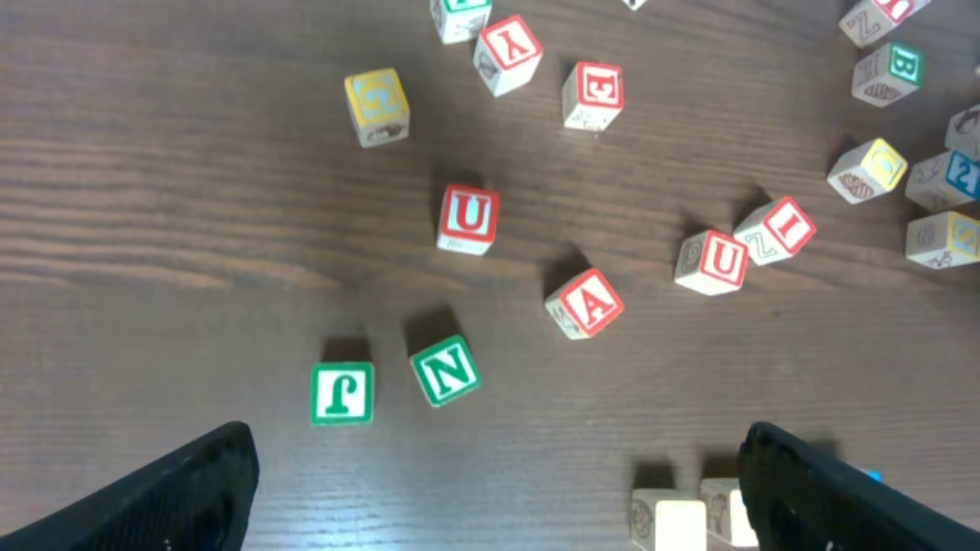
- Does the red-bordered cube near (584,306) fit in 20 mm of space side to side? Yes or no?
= no
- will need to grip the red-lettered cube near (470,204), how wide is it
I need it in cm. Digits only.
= 3.1
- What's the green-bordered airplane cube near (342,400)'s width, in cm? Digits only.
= 3.0
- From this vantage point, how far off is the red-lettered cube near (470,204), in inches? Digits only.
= 11.1
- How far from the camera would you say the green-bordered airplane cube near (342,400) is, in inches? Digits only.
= 9.9
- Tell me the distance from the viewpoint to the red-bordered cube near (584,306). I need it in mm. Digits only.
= 284
